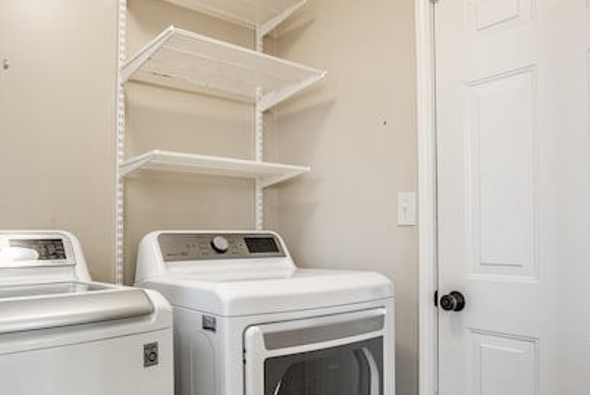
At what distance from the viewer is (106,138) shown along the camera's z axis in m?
1.83

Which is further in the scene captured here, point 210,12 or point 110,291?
point 210,12

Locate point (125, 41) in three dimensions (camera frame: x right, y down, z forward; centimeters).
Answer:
(-69, -62, 192)

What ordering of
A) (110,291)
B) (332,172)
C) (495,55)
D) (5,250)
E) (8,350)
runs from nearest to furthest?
(8,350) → (110,291) → (5,250) → (495,55) → (332,172)

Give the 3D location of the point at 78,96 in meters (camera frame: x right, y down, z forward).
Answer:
(-0.83, -0.38, 1.78)

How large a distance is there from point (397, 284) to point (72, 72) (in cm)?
147

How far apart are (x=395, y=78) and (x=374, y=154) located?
29 centimetres

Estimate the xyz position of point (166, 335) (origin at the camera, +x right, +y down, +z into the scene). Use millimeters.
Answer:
(-318, 342, 1121)

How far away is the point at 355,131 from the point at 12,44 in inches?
52.2

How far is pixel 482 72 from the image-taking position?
64.5 inches

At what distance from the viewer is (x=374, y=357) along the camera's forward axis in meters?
1.52

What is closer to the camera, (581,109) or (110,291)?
(110,291)

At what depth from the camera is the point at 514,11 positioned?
1.58 meters

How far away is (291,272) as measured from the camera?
1.82 meters

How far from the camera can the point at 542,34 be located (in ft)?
4.94

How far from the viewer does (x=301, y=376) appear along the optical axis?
1.37 metres

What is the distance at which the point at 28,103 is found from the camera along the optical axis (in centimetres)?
166

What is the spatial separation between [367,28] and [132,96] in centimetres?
99

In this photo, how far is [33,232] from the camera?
145 centimetres

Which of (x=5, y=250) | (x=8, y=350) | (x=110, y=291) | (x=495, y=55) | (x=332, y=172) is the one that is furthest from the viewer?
(x=332, y=172)

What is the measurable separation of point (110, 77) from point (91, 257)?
2.35 feet

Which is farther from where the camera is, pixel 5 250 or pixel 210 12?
pixel 210 12

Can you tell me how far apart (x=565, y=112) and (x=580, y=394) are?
79 centimetres
